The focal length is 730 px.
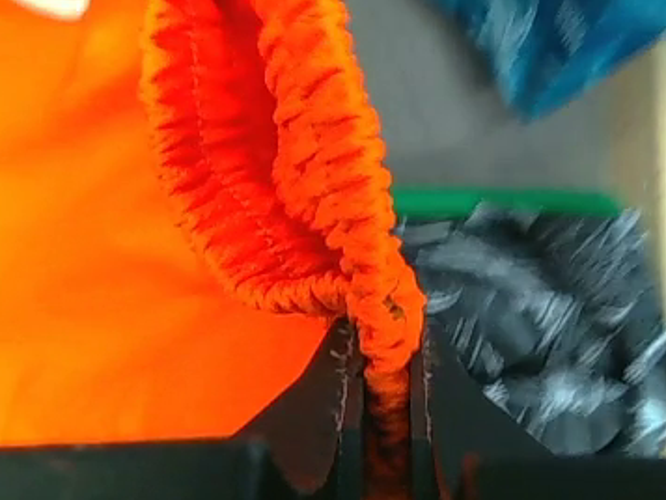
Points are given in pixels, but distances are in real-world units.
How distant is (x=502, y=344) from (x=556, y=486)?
0.304 meters

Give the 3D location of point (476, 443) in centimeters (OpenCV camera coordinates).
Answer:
(1.7, 2.2, 8.3)

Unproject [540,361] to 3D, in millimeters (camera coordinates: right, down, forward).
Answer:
(98, 53, 338)

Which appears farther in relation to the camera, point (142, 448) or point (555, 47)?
point (555, 47)

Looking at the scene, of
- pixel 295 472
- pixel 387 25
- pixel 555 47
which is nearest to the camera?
pixel 295 472

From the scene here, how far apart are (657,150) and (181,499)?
0.444m

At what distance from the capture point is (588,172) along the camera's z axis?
0.459 m

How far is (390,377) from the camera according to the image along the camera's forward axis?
115 millimetres

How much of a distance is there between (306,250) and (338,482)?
0.076 metres

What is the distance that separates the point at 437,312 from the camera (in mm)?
322

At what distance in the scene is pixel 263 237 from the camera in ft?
0.505

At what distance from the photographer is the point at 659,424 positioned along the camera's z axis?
0.356 meters

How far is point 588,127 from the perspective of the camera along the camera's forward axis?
0.459 meters

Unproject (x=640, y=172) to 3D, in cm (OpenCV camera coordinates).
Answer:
(19.1, -4.8, 43.7)

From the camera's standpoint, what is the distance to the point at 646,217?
434 mm

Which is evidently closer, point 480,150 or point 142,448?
point 142,448

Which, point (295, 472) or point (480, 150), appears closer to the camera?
point (295, 472)

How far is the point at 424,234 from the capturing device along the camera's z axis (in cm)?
35.1

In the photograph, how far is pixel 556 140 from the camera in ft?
1.475

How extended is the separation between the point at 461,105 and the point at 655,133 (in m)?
0.120

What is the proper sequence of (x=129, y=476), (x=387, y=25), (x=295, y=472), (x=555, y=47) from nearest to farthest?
(x=129, y=476) → (x=295, y=472) → (x=555, y=47) → (x=387, y=25)

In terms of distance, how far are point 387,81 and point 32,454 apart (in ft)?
1.275

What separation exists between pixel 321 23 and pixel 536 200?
255mm
